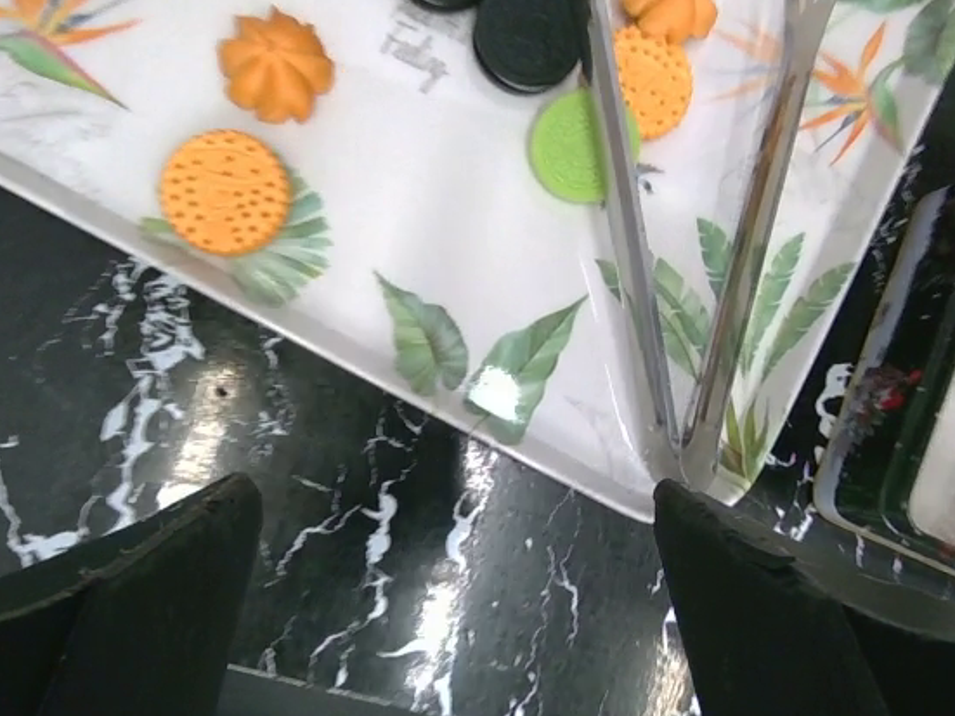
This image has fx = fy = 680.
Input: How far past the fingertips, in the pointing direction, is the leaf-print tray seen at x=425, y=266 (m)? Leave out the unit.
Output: 0.144
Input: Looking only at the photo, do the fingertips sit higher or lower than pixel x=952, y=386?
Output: lower
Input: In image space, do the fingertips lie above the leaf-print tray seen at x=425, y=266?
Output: no
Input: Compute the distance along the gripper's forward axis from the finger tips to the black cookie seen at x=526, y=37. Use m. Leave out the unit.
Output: 0.210
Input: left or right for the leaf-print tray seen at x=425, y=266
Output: left
